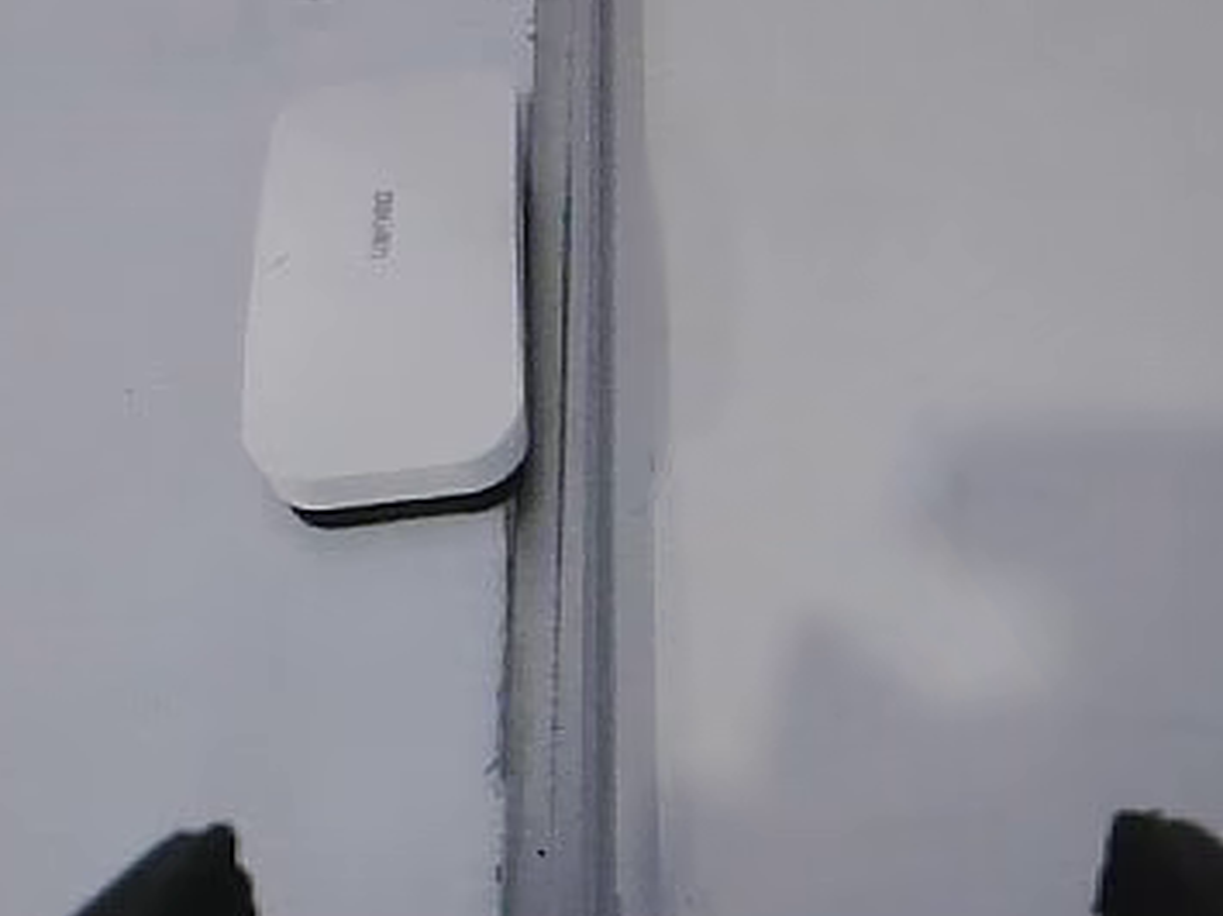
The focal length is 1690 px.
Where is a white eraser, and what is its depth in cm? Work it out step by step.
Position in the image: (387, 242)
Endpoints: (253, 296), (519, 290)
Size in pixels = sqrt((519 - 253)^2 + (296 - 290)^2) = 266 px
Real size: about 6.0 cm
Distance = focal length * real size / size in pixels = 1690 * 6.0 / 266 = 38.1 cm
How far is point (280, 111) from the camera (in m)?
0.468
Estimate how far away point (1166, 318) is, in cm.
40.6
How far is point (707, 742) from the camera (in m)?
0.347
